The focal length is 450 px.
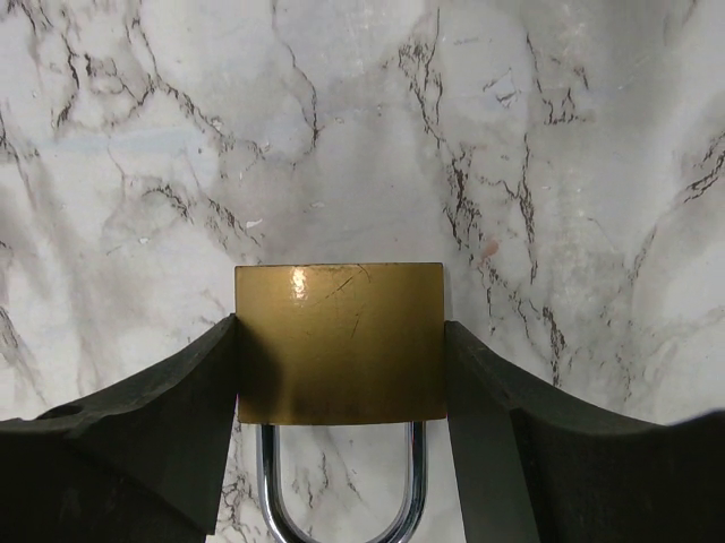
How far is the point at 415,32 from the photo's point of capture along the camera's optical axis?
135 mm

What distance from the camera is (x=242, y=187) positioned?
0.16m

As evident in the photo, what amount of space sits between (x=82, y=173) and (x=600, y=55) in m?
0.18

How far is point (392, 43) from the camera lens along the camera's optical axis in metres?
0.14

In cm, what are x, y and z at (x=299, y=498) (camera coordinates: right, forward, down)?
(-2.9, 19.1, 9.6)

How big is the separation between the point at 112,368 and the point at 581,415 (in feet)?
0.61

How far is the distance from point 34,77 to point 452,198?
0.16m

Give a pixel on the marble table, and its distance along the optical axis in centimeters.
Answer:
[363,126], 14.5 centimeters

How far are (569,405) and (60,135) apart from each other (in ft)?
0.62

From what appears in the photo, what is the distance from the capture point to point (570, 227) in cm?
14.3

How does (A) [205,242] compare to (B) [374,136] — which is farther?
(A) [205,242]

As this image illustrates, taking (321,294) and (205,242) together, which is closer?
(321,294)

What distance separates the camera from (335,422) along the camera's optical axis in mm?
131

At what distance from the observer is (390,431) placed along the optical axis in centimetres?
17.4

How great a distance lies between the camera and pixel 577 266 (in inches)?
5.72

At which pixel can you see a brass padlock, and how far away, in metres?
[340,329], 0.131 metres

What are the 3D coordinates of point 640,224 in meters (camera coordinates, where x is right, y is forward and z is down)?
(0.087, 0.139, -0.017)

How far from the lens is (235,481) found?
19.5cm

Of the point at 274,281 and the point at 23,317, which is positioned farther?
the point at 23,317
